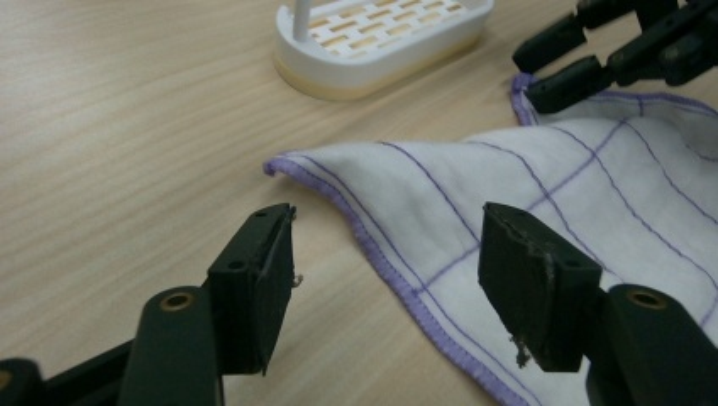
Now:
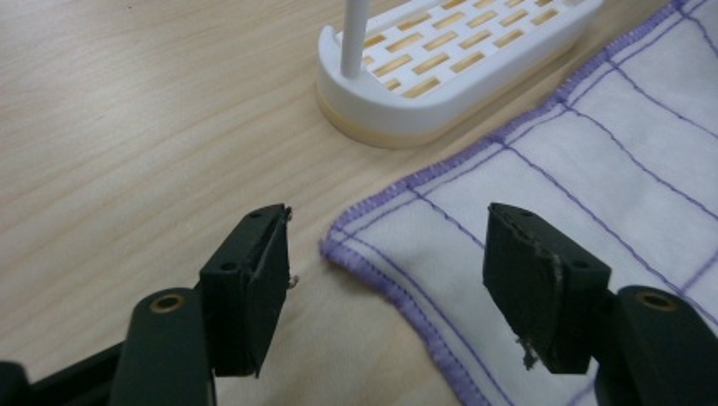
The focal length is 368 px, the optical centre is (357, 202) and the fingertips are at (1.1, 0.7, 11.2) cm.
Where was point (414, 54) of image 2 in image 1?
[350, 35]
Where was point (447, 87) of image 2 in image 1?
[373, 54]
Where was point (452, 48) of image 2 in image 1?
[381, 33]
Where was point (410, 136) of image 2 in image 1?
[344, 89]
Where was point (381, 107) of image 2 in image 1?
[321, 62]
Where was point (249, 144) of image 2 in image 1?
[218, 90]
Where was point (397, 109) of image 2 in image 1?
[333, 64]
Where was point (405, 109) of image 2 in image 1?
[339, 64]
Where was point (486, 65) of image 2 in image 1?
[404, 42]
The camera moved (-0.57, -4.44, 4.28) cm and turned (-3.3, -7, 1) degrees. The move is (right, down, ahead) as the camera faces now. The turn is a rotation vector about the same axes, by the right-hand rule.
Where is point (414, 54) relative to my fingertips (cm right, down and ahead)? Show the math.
Match in image 1: (350, 35)
Lens distortion: small
With the camera's turn undone = (350, 35) rotated by (3.3, 7, -1) degrees = (392, 8)
Disparity in y = 8 − 54 = -46 px
Pixels from centre = 8 − 202 = -194 px
Depth = (focal length × move down − pixels from centre × move ahead) ÷ disparity = (368 × (-4.44) − (-194) × 4.28) ÷ (-46) = (-1633.92 − (-830.32)) ÷ (-46) = -803.6 ÷ (-46) = 17.5 cm
Right of the camera = (x − centre x) × depth ÷ focal length = (414 − 357) × 17.5 ÷ 368 = 2.7 cm
Down from the camera = (y − centre y) × depth ÷ focal length = (54 − 202) × 17.5 ÷ 368 = -7.0 cm
From the fingertips = (right, down, depth) − fingertips = (2.7, -7.0, 17.5) − (1.1, 0.7, 11.2) = (1.6, -7.7, 6.3) cm
If I closed now, would that point be between the fingertips? no
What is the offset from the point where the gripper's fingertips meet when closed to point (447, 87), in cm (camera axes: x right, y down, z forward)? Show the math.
Match in image 1: (373, 54)
Lens distortion: small
With the camera's turn undone = (373, 54) rotated by (3.3, 7, -1) degrees = (417, 26)
Disparity in y = 26 − 87 = -61 px
Pixels from centre = 26 − 202 = -176 px
Depth = (focal length × move down − pixels from centre × move ahead) ÷ disparity = (368 × (-4.44) − (-176) × 4.28) ÷ (-61) = (-1633.92 − (-753.28)) ÷ (-61) = -880.64 ÷ (-61) = 14.4 cm
Right of the camera = (x − centre x) × depth ÷ focal length = (447 − 357) × 14.4 ÷ 368 = 3.5 cm
Down from the camera = (y − centre y) × depth ÷ focal length = (87 − 202) × 14.4 ÷ 368 = -4.5 cm
From the fingertips = (right, down, depth) − fingertips = (3.5, -4.5, 14.4) − (1.1, 0.7, 11.2) = (2.4, -5.2, 3.2) cm
If I closed now, would that point be between the fingertips? no
